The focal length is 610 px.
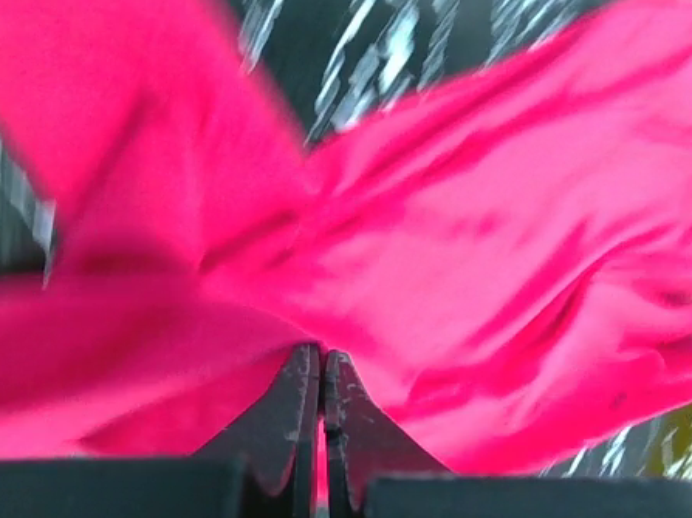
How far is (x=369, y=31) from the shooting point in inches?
12.42

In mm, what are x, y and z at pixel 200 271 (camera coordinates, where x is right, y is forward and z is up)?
(-67, 277, -6)

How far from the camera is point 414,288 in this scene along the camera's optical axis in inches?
13.86

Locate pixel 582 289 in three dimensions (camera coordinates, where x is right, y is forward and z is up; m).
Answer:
(0.161, 0.414, -0.021)

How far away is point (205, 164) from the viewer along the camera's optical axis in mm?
274

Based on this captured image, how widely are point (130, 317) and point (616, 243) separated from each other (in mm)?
336

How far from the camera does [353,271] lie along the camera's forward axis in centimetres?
32.8

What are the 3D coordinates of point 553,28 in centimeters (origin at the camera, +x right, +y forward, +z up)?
(12.7, 37.8, 14.2)

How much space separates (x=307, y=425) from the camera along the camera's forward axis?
0.09 meters

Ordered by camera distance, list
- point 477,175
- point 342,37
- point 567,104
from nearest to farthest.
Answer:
1. point 342,37
2. point 477,175
3. point 567,104

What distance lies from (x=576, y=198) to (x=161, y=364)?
0.29 metres

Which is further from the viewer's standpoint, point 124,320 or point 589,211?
point 589,211

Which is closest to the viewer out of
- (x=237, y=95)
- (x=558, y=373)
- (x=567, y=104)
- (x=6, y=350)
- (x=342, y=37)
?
(x=6, y=350)

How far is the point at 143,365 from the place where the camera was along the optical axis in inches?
9.44

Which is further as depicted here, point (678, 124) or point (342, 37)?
point (678, 124)

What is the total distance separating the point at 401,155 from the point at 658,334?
28.2 centimetres

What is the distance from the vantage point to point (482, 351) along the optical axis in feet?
1.28

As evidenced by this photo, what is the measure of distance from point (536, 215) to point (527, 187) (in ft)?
0.07

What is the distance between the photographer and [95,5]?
0.813 ft

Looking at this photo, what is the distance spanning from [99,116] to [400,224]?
0.16 m

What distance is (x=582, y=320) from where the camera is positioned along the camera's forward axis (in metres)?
0.43

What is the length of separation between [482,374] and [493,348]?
19 millimetres

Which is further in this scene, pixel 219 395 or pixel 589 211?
pixel 589 211
